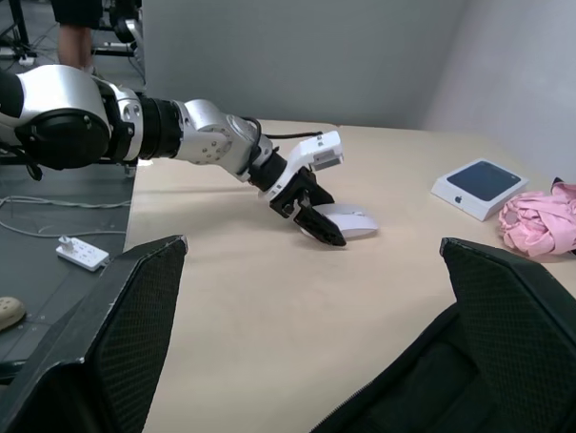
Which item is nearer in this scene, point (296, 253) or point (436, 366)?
point (436, 366)

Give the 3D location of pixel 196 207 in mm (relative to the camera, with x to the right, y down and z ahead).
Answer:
(-113, -11, 460)

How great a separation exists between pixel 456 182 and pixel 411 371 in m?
0.41

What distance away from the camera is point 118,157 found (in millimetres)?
335

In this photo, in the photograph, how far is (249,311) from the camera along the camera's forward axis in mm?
349

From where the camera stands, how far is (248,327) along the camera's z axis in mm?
334

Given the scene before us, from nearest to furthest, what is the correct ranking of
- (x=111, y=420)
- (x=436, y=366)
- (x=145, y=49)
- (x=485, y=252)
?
(x=111, y=420), (x=485, y=252), (x=436, y=366), (x=145, y=49)

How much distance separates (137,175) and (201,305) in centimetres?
24.0

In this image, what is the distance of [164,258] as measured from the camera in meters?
0.09

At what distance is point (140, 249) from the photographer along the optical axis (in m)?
0.09

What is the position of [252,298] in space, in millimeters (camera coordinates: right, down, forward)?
(-34, 80, 363)

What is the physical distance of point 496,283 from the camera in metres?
0.08

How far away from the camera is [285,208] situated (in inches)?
17.60

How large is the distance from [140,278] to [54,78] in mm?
286

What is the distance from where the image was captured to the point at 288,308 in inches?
14.26

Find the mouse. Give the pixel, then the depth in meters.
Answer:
(350, 220), 0.492 meters

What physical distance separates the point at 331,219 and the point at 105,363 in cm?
43.1

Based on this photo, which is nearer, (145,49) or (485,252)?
(485,252)
